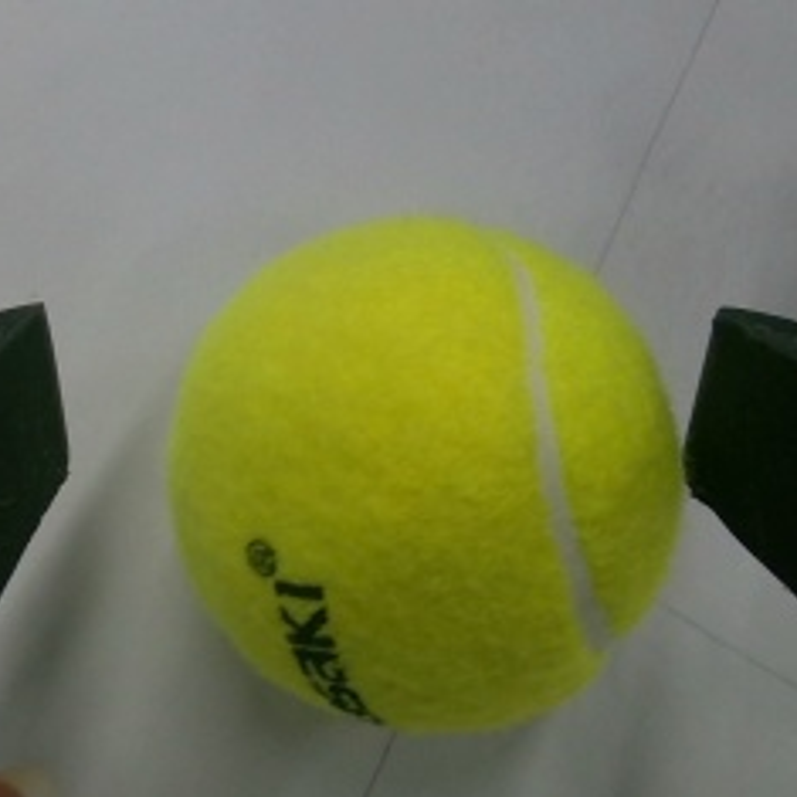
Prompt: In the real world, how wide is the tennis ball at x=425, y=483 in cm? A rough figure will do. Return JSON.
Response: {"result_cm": 6}

